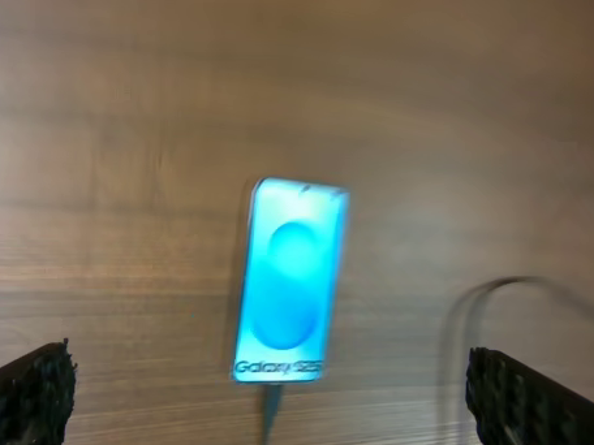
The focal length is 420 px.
1. I'd like the distance from the camera to the surface at (x=537, y=246). Roughly is fine.
40 cm
2. Work out how far the surface at (x=537, y=246) is from the surface at (x=425, y=325). Roughly is fine.
14 cm
3. is the surface at (x=184, y=126) closer than 35 cm to the camera
Write 1 for yes and 0 for no.
1
4. Which is farther out, the surface at (x=43, y=14) or the surface at (x=494, y=288)?
the surface at (x=494, y=288)
5. Now determine: the surface at (x=166, y=260) or the surface at (x=425, y=325), which is farther from the camera?
the surface at (x=425, y=325)
6. i need the depth for the surface at (x=80, y=253)
Roughly is fine.
26 cm
